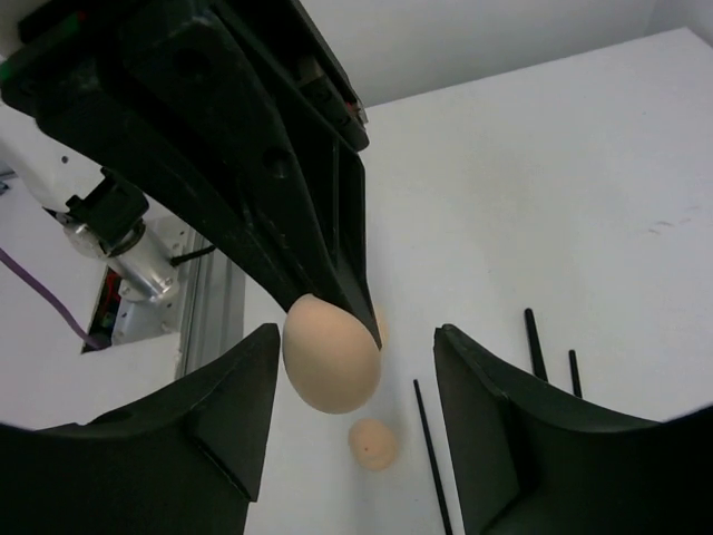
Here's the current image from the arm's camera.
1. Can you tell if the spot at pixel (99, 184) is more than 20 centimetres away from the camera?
yep
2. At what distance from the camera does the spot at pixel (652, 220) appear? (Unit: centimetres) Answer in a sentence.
From the lens, the spot at pixel (652, 220) is about 47.7 centimetres away.
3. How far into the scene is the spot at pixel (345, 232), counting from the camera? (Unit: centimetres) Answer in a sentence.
The range from the camera to the spot at pixel (345, 232) is 17.4 centimetres.
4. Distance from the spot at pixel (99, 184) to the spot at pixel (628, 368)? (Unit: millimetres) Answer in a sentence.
In the real scene, the spot at pixel (628, 368) and the spot at pixel (99, 184) are separated by 537 millimetres, point to point.
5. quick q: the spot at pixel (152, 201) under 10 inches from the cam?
nope
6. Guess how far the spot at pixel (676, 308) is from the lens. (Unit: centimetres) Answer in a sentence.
Relative to the camera, the spot at pixel (676, 308) sits at a depth of 41.4 centimetres.
